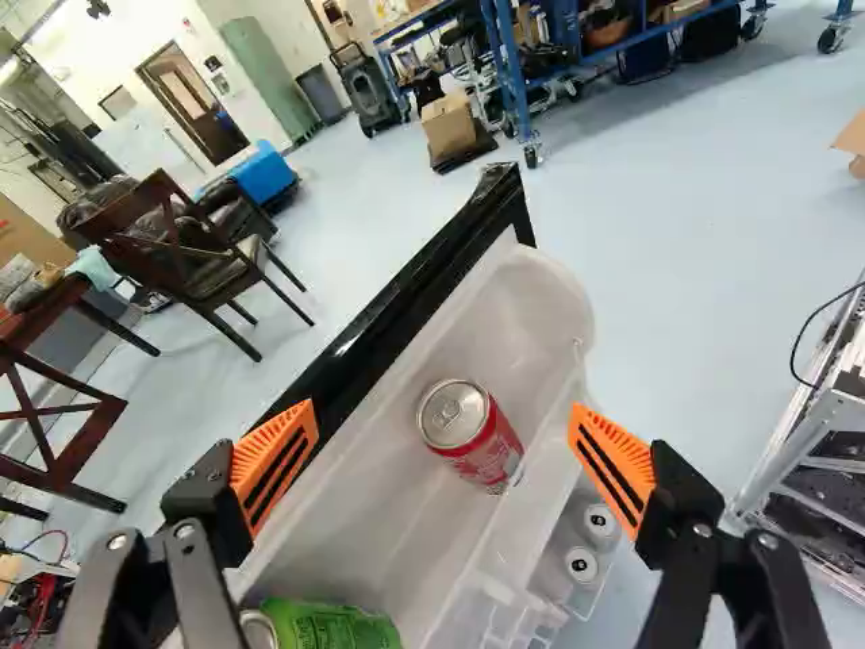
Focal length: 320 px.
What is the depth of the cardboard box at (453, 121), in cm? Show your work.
Real size ~ 35.5 cm
Edges: (424, 130), (470, 117)
Size in pixels = sqrt((470 - 424)**2 + (130 - 117)**2) = 48 px
Distance = focal length * real size / size in pixels = 320 * 35.5 / 48 = 236.7 cm
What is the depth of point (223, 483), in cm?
11.1
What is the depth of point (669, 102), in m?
1.93
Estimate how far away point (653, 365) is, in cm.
95.0
